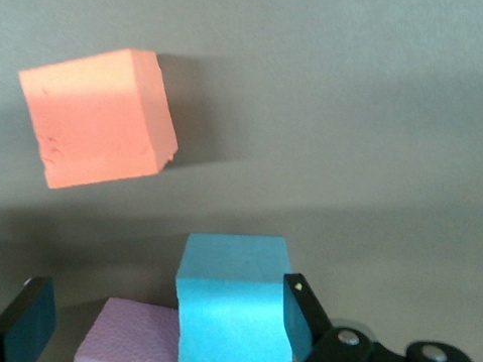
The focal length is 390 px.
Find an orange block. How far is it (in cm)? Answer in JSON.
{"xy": [103, 125], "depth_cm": 18.9}
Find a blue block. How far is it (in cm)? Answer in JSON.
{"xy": [230, 274], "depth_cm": 19.2}
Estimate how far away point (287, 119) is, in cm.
23.4
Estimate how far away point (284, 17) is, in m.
0.224
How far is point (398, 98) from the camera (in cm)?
22.3
